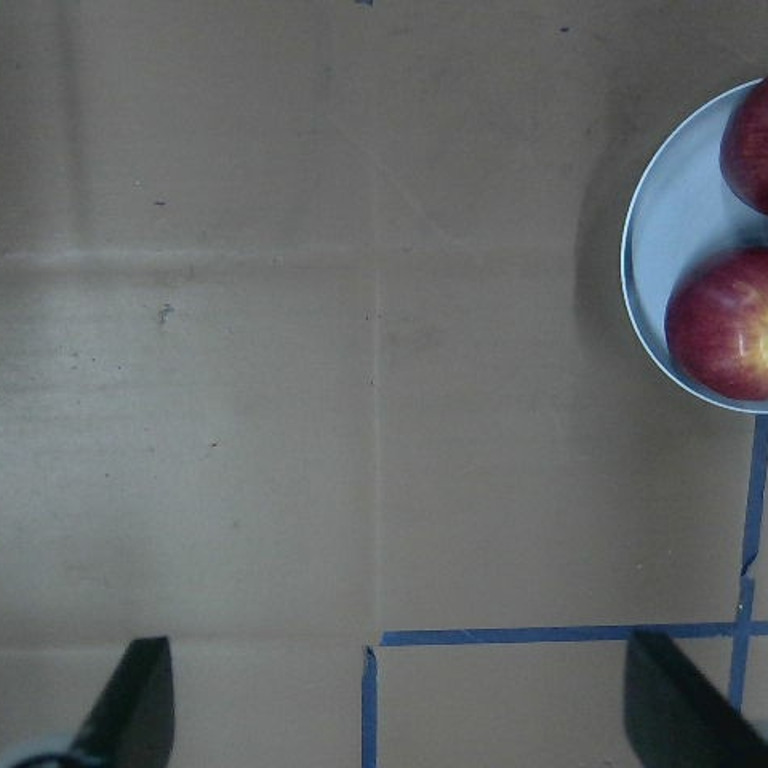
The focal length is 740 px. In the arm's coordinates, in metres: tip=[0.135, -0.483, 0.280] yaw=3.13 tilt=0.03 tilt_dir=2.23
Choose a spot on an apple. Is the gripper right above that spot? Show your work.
Apple: at (754, 324)
Where the gripper would land: (354, 422)
Offset right in the picture ≈ 0.196 m
Offset up in the picture ≈ 0.056 m
Picture right, in the arm's axes = (cos(yaw), sin(yaw)) = (cos(3.13), sin(3.13)) = (-1.000, 0.012)
Picture up, in the arm's axes = (-sin(yaw), cos(yaw)) = (-0.012, -1.000)
Move = offset right × picture right + offset up × picture up = 0.196 × (-1.000, 0.012) + 0.056 × (-0.012, -1.000) = (-0.197, -0.054) m
Goal = tip + move = (0.135, -0.483) + (-0.197, -0.054) = (-0.062, -0.537) m
Length of the move = √((-0.197)² + (-0.054)²) = 0.204 m
Lined up (within 0.02 m)? 0.204 ≥ 0.02, so no
